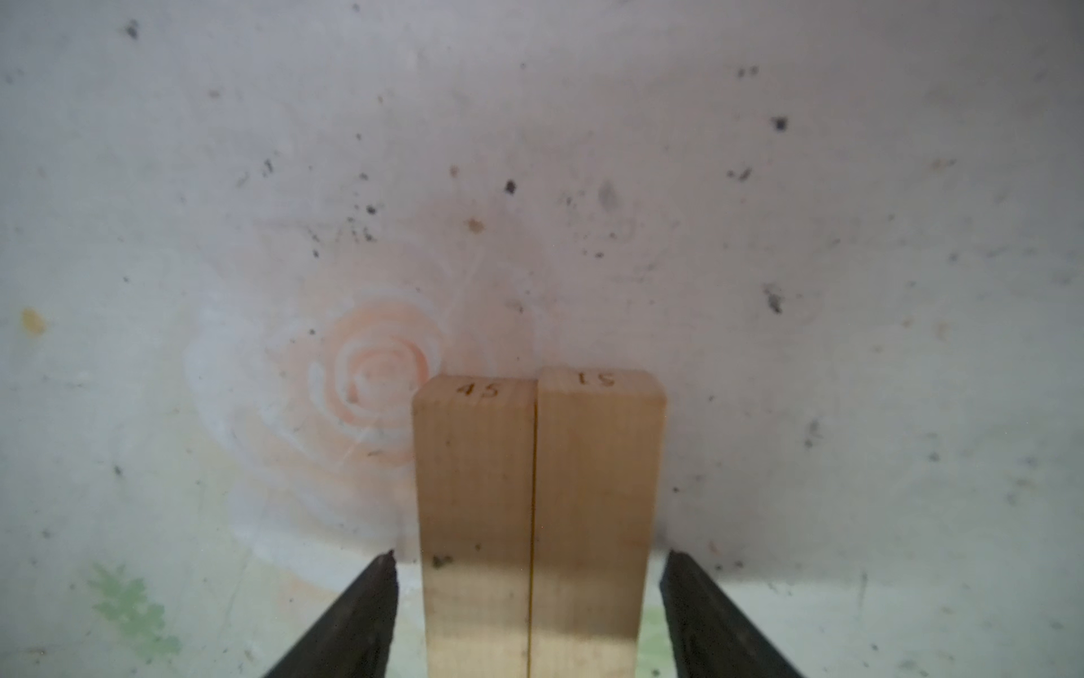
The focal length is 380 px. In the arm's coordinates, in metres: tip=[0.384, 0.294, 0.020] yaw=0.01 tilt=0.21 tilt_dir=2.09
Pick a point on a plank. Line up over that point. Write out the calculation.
Plank: at (600, 411)
Where the gripper would land: (527, 576)
Offset right in the picture ≈ 0.015 m
Offset up in the picture ≈ 0.045 m
Picture right, in the arm's axes = (cos(yaw), sin(yaw)) = (cos(0.01), sin(0.01)) = (1.000, 0.010)
Picture up, in the arm's axes = (-sin(yaw), cos(yaw)) = (-0.010, 1.000)
Move = offset right × picture right + offset up × picture up = 0.015 × (1.000, 0.010) + 0.045 × (-0.010, 1.000) = (0.015, 0.045) m
New position = tip + move = (0.384, 0.294) + (0.015, 0.045) = (0.399, 0.339) m
Length of the move = √(0.015² + 0.045²) = 0.047 m
Lined up before the move (within 0.02 m)? 0.047 ≥ 0.02, so no
